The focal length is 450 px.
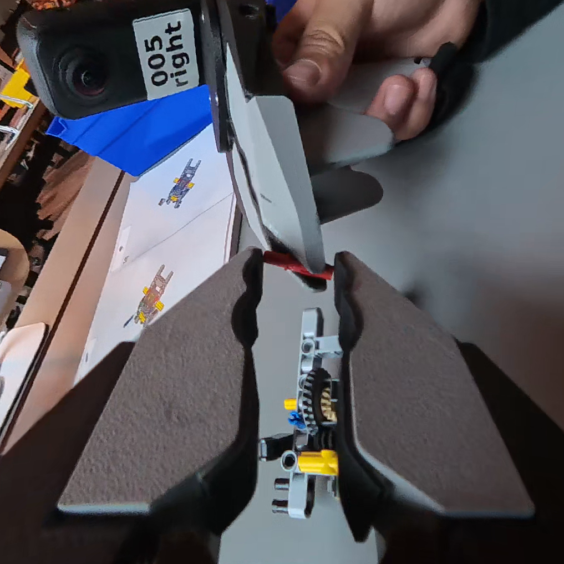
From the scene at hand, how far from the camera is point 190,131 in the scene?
479 mm

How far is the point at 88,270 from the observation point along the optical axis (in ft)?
1.719

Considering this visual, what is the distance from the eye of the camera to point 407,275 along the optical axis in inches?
7.96

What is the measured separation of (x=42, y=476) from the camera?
0.068m

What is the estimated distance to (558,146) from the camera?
0.180 metres

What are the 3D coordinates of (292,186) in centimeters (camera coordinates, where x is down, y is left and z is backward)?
(-3.1, -0.4, -14.5)

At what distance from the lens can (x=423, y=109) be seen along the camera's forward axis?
21.2cm

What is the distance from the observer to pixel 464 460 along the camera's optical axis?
68 millimetres

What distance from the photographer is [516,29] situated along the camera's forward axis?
0.217m

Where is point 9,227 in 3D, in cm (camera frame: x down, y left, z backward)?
(-23.3, 118.0, -200.0)

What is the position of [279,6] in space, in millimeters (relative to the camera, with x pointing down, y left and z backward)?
(-220, 1, -367)

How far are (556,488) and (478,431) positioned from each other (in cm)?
1.3

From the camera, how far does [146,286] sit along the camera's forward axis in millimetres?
383
